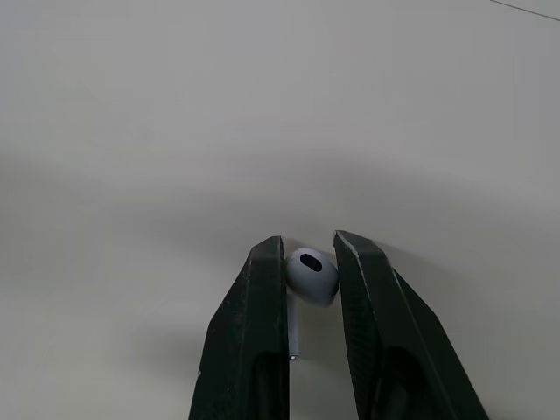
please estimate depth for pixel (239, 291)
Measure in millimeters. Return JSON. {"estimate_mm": 71}
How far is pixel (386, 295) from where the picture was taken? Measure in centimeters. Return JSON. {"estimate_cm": 6.7}
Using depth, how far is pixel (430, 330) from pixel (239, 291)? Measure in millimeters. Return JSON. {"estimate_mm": 38}
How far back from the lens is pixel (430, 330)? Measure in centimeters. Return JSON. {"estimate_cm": 6.3}
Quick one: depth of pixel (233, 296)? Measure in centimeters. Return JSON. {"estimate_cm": 7.1}
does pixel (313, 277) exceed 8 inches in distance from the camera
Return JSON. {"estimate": false}
